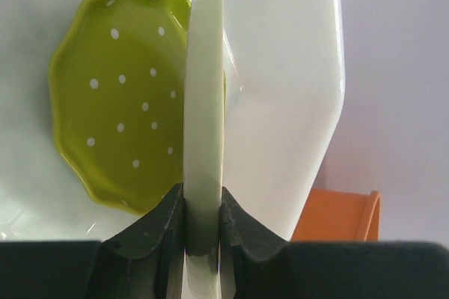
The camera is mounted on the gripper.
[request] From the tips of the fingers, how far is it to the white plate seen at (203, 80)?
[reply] 59 millimetres
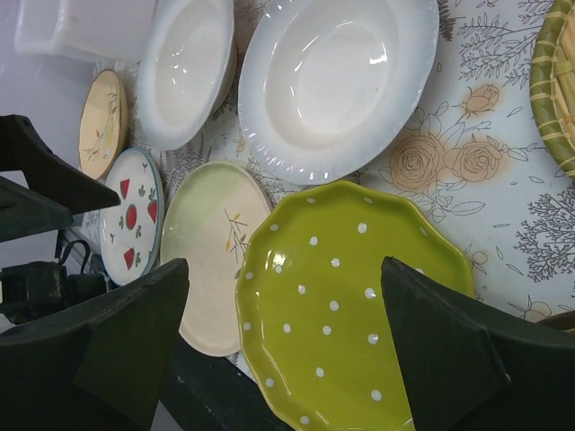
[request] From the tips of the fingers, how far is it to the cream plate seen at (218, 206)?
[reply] 256 millimetres
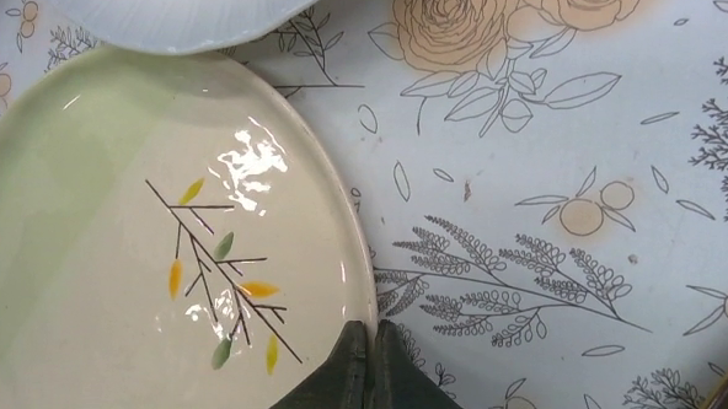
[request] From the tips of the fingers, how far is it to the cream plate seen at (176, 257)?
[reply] 84 millimetres
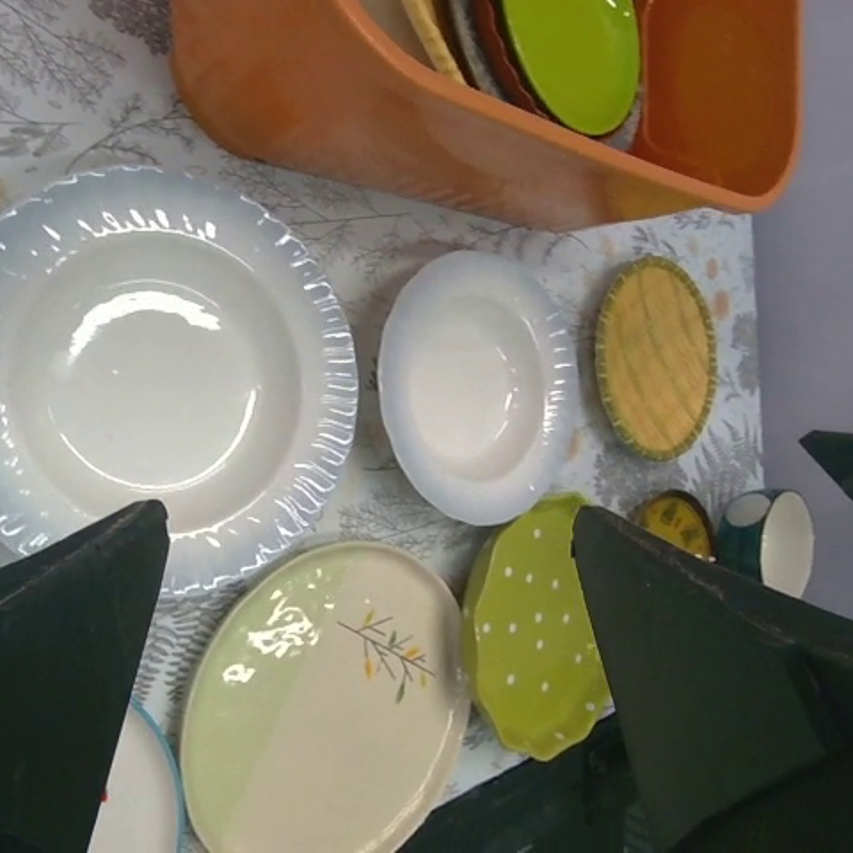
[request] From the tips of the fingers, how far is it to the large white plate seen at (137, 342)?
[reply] 246 millimetres
